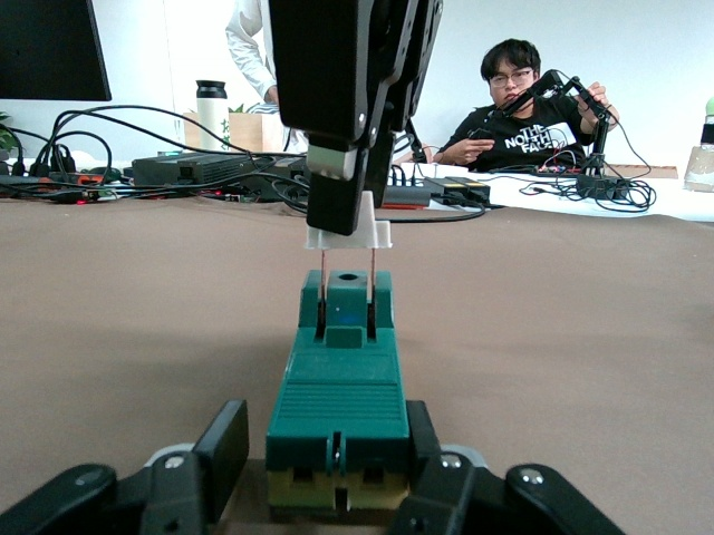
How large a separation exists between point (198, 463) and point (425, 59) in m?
0.19

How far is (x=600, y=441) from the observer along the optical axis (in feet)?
0.56

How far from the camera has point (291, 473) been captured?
0.430 feet

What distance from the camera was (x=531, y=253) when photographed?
1.396 ft

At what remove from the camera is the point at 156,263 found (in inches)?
14.51

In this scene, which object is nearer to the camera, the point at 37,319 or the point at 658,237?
the point at 37,319

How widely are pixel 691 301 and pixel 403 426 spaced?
29.4 centimetres

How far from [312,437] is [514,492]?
0.06 metres

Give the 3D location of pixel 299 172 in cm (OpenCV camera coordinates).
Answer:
(-9.5, -15.8, 67.8)

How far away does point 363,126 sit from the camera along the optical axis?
15.2 cm

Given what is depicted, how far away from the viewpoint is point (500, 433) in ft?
0.57

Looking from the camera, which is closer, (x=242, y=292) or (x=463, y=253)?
(x=242, y=292)

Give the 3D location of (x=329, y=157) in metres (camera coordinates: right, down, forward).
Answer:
(-0.011, -0.043, 0.160)

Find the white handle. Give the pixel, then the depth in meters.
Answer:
(364, 235), 0.198 meters

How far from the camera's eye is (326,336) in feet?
0.58

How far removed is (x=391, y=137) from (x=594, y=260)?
0.959 feet

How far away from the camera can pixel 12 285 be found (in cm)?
30.9

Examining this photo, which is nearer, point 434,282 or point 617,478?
point 617,478
